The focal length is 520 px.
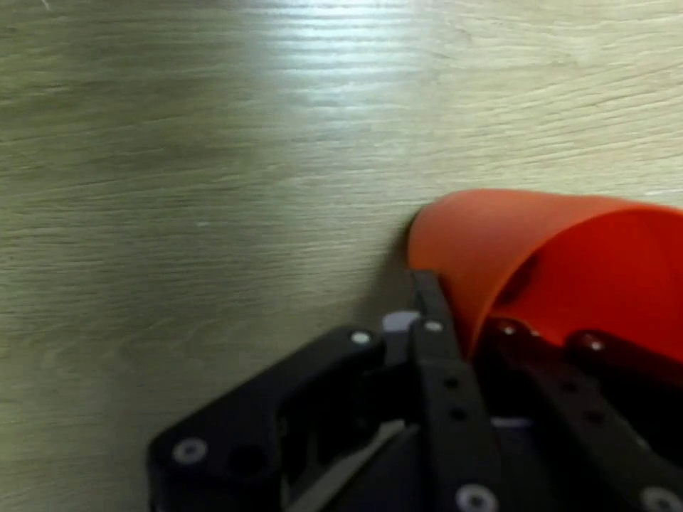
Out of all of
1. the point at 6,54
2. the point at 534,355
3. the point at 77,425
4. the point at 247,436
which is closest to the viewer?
the point at 247,436

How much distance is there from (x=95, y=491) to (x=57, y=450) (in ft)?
0.096

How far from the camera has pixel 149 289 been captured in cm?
25.2

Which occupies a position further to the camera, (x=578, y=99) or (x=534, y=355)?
(x=578, y=99)

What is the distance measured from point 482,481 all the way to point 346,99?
0.213 m

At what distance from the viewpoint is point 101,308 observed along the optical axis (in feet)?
0.818

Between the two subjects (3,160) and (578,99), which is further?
(578,99)

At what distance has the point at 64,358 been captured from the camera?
0.821 ft

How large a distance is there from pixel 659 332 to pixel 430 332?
0.325 ft

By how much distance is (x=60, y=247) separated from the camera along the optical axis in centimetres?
24.1

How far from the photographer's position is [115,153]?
0.783 feet

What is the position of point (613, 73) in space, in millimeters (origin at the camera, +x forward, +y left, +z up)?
(279, -144, 97)

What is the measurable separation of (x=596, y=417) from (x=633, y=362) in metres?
0.031

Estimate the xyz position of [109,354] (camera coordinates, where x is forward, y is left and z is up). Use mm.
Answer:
(254, 114, -48)

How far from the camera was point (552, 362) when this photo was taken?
0.353 ft

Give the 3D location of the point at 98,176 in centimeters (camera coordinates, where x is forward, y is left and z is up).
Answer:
(23.9, 11.2, 3.7)

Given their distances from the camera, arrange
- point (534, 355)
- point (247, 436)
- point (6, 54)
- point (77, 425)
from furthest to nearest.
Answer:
point (77, 425)
point (6, 54)
point (534, 355)
point (247, 436)

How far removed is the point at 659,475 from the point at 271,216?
206 millimetres

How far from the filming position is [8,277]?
23.9 cm

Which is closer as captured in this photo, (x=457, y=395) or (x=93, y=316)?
(x=457, y=395)

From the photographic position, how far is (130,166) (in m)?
0.241

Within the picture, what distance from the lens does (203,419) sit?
0.304 feet

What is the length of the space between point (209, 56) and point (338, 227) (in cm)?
10.0
